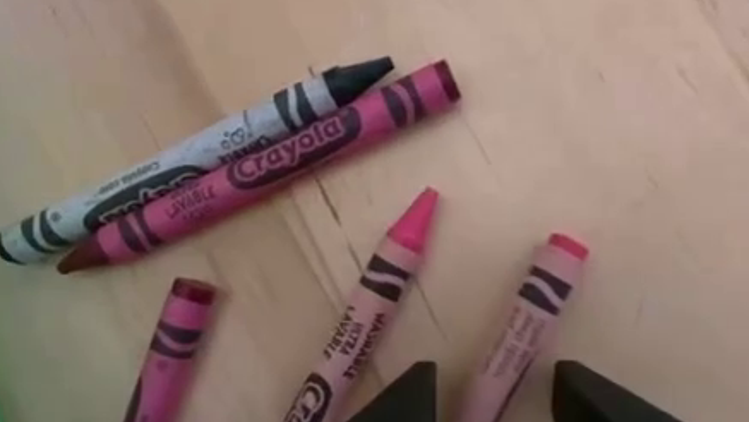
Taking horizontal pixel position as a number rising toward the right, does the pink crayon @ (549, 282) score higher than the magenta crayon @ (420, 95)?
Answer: Yes.
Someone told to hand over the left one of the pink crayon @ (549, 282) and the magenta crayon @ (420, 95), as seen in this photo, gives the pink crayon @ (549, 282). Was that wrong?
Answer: Yes.
